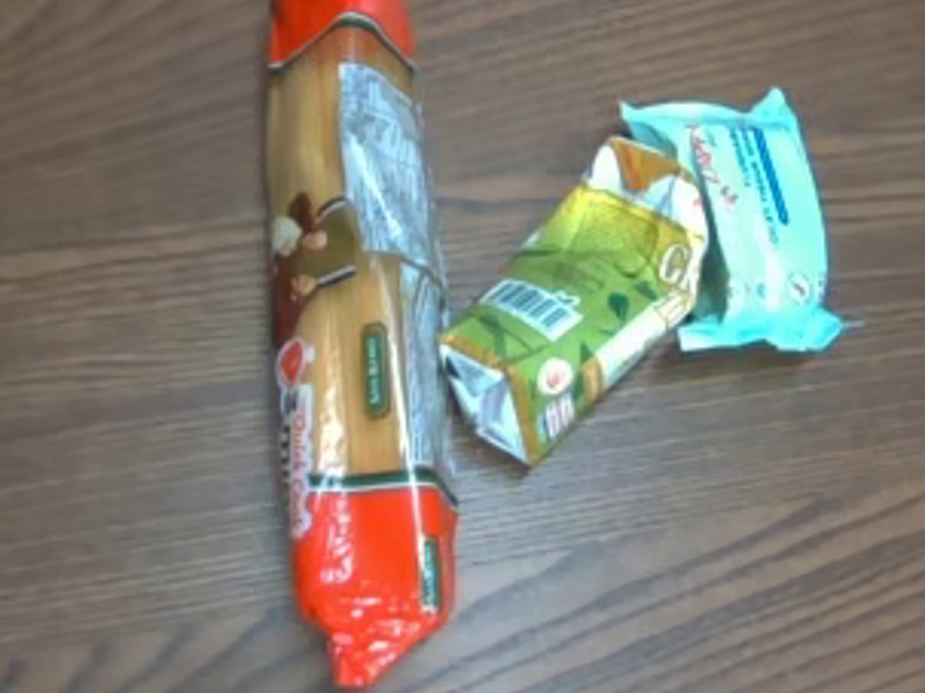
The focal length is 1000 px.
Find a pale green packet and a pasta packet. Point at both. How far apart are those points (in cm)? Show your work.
Pale green packet: pixel (764, 276), depth ~ 38.9 cm
Pasta packet: pixel (554, 334), depth ~ 35.7 cm
Gap in the image plane ~ 8.9 cm
Depth gap = 38.9 - 35.7 = 3.2 cm
Straight-line distance = sqrt(gap in the image plane**2 + depth gap**2) = sqrt(8.9**2 + 3.2**2) = 9.5 cm
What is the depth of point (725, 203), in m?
0.396
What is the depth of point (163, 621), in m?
0.369
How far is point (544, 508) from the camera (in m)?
0.394
